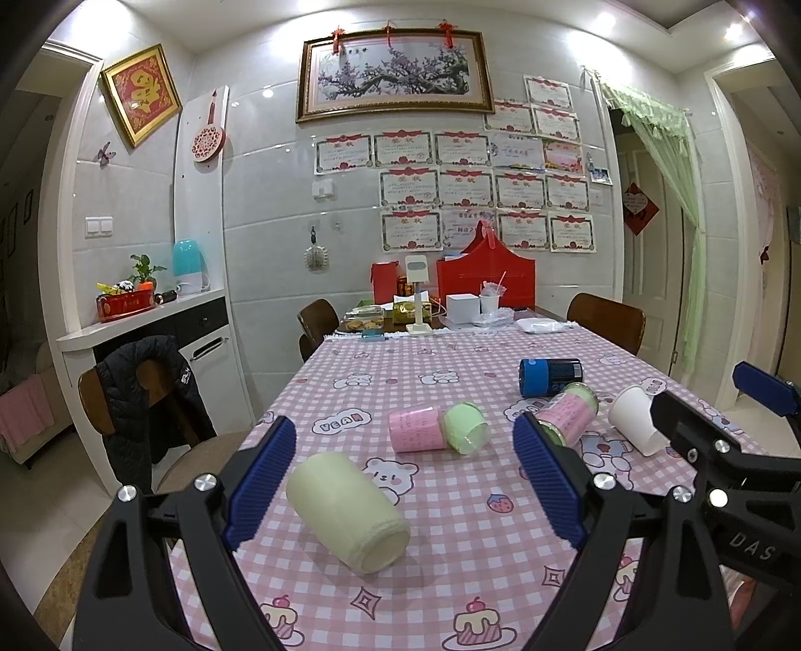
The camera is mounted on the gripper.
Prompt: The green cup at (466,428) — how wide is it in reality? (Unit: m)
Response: 0.054m

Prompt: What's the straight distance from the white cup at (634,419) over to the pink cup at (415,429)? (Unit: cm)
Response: 29.8cm

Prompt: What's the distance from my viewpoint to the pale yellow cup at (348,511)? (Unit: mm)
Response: 202mm

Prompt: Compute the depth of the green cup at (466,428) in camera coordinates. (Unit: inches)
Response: 14.1in

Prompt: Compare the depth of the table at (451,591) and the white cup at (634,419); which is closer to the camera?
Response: the table

